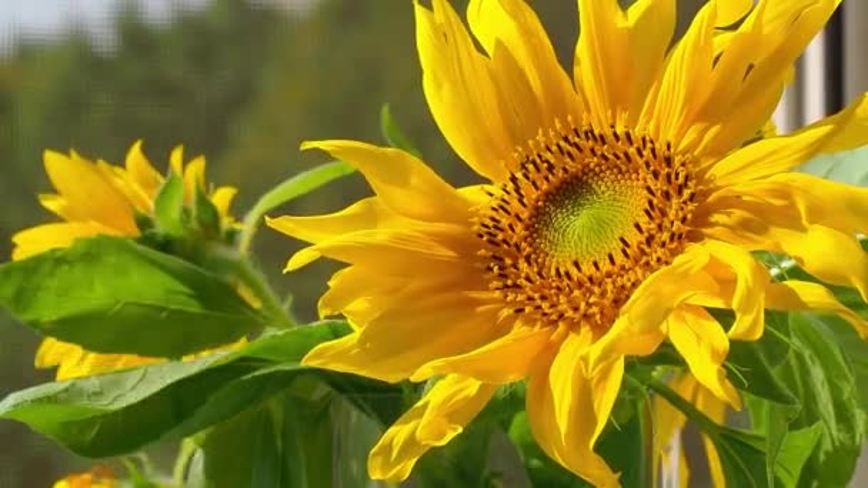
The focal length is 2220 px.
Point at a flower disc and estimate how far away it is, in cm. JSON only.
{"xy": [584, 223], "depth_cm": 58.9}
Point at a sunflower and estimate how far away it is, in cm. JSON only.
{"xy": [103, 216], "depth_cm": 70.1}
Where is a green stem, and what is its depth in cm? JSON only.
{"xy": [249, 281], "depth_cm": 65.6}
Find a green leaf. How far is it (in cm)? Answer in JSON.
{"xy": [290, 194], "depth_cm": 67.0}
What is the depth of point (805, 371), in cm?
58.1
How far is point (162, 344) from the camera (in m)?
0.63
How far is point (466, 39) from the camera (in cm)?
58.4
